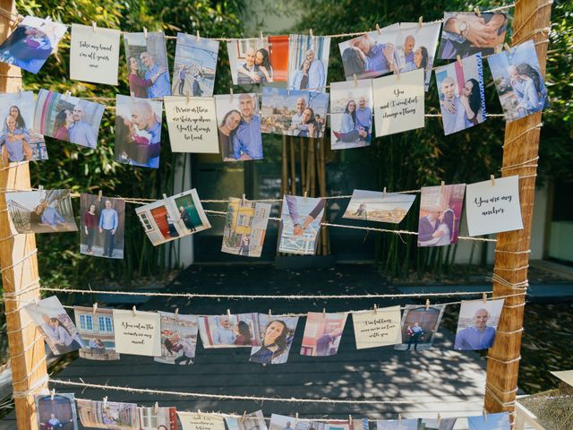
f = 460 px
Input: What distance separates the printed photograph seen at [518, 81] from the camera?
Output: 98.5 centimetres
Input: What depth would a depth sensor at the camera report for the handwritten note card seen at [398, 102]?
Output: 104.8 centimetres
Input: Between the printed photograph seen at [518, 81] and the handwritten note card seen at [398, 102], how far is it?
Output: 24.9 centimetres
Input: Point [243, 241] to point [365, 124], how far?
Output: 39.6 centimetres
Input: What's the depth of point [500, 71] in this frame?
Output: 99.0 centimetres
Input: Guess how far point [243, 241] is from the lens.
Output: 111.6 centimetres
